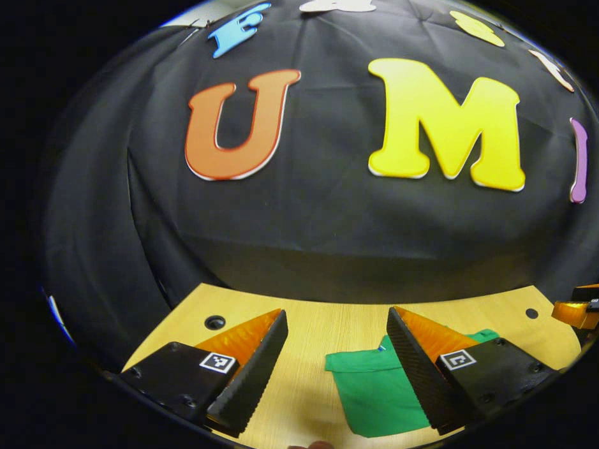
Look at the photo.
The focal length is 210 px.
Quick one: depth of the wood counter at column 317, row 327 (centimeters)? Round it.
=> It's 36 centimeters away.
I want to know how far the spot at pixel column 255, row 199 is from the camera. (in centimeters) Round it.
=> Depth: 40 centimeters.
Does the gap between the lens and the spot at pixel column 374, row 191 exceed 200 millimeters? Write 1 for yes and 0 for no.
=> 1
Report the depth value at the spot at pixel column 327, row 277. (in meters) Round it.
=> Maybe 0.42 meters.
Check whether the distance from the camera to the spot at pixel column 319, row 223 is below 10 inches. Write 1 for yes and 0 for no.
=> 0
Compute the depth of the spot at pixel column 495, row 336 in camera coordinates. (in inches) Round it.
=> Roughly 8 inches from the viewpoint.
